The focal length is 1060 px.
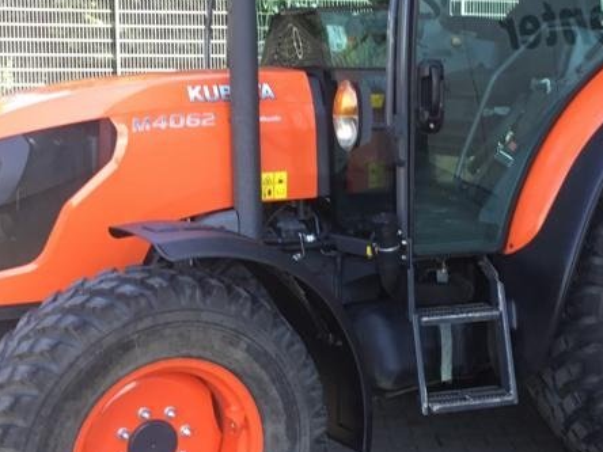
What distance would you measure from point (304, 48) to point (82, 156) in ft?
2.77

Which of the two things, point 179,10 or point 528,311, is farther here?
point 179,10

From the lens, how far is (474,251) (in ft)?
11.0

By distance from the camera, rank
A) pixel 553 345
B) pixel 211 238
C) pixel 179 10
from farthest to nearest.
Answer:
pixel 179 10 → pixel 553 345 → pixel 211 238

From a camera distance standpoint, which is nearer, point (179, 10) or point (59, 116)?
point (59, 116)

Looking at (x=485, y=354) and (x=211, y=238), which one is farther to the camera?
(x=485, y=354)

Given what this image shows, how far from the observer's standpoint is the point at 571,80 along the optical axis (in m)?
3.46

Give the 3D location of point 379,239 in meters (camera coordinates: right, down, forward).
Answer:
(0.24, 0.04, 3.26)

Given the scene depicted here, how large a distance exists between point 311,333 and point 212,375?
0.40 metres

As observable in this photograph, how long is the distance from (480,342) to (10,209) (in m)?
1.50

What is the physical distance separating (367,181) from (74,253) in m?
0.90

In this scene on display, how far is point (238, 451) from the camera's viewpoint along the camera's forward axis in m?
3.03

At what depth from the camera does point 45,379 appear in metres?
2.69

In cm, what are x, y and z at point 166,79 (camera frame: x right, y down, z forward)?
(-42, -46, 332)

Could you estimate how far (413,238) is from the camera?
10.8ft

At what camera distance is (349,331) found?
3.07 meters

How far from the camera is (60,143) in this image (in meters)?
3.09

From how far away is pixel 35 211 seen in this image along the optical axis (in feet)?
10.1

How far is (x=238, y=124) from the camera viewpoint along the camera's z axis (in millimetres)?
3078

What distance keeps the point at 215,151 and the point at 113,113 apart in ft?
1.04

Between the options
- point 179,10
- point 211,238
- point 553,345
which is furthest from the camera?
point 179,10

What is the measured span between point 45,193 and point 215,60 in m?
1.15

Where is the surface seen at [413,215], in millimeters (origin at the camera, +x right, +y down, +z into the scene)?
(346, -34, 3255)
